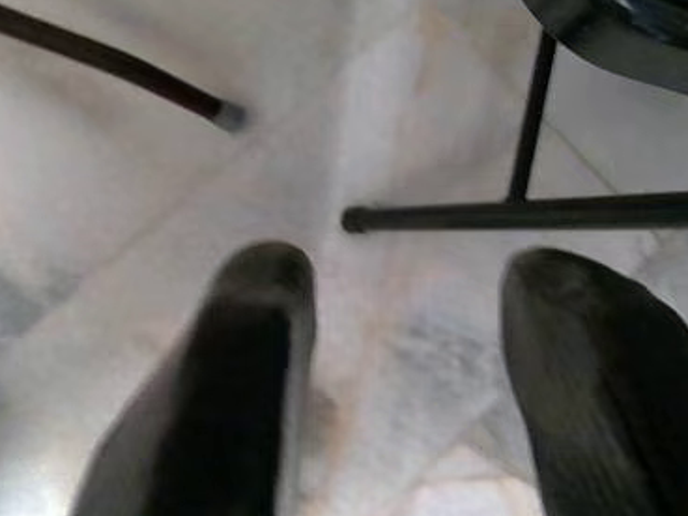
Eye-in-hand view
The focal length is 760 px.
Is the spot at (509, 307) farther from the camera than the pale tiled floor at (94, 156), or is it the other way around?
The pale tiled floor at (94, 156)
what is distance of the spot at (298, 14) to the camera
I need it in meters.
0.701 meters
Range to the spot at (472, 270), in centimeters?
69.4 centimeters
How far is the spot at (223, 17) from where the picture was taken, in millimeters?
694 millimeters
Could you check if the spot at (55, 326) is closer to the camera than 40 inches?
Yes
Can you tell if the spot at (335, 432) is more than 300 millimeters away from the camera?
Yes
